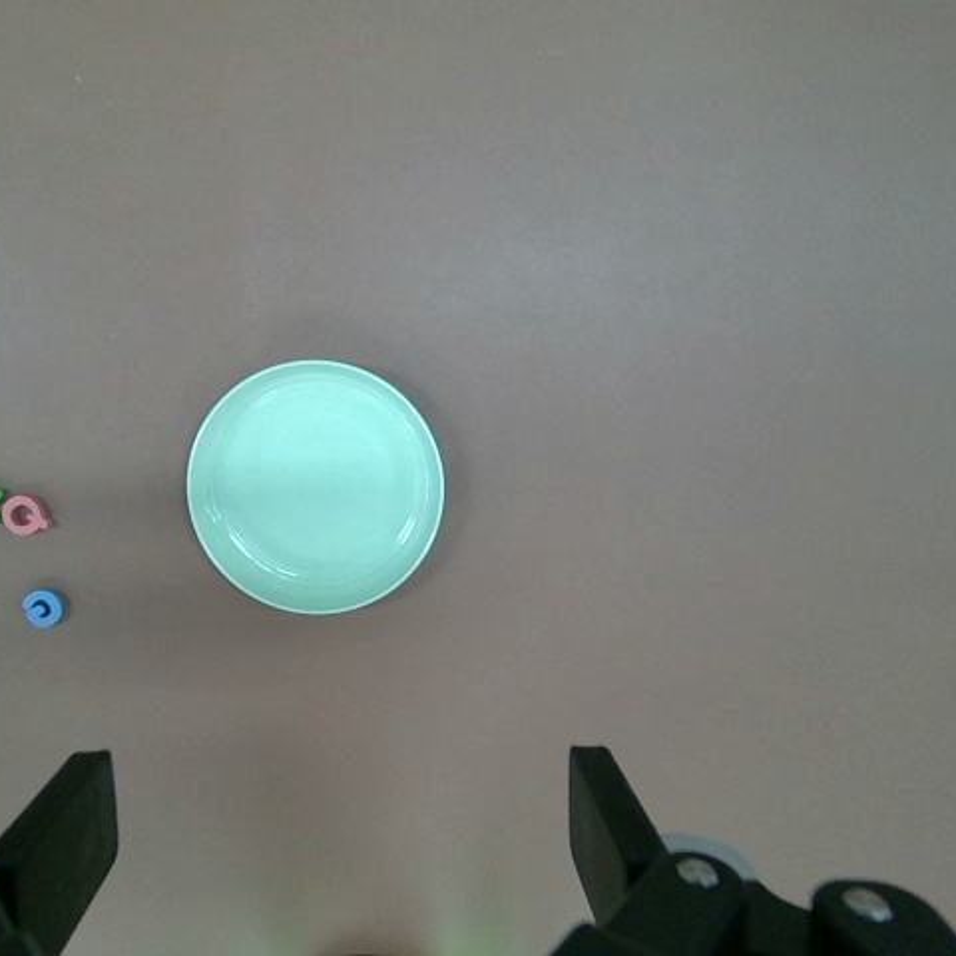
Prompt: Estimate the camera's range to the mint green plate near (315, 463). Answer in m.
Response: Its depth is about 0.612 meters.

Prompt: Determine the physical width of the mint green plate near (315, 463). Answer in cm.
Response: Just about 19.7 centimeters.

